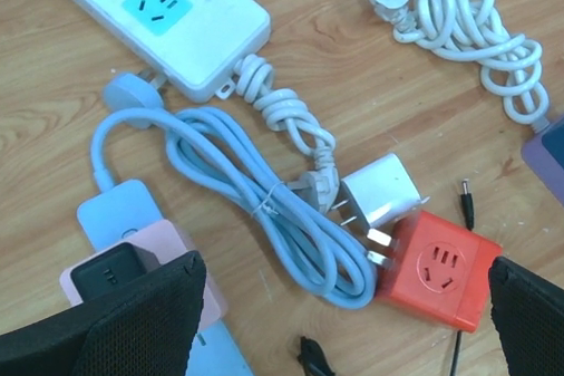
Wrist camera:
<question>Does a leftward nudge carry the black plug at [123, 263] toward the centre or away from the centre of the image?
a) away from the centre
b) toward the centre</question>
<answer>a) away from the centre</answer>
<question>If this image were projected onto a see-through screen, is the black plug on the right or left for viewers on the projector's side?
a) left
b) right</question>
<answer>a) left</answer>
